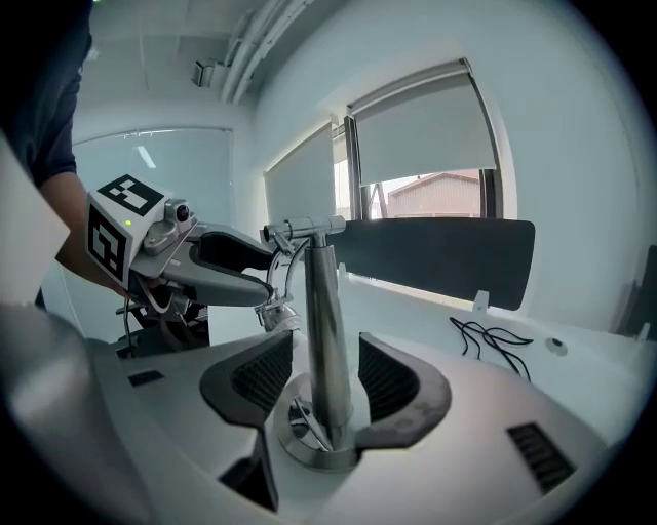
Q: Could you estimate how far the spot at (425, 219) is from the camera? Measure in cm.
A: 41.6
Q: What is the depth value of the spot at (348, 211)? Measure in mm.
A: 1001
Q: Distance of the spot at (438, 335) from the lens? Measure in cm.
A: 28.1
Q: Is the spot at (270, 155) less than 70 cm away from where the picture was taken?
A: No.
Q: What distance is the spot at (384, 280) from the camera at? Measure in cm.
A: 57.1
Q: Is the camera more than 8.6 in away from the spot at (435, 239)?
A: Yes.
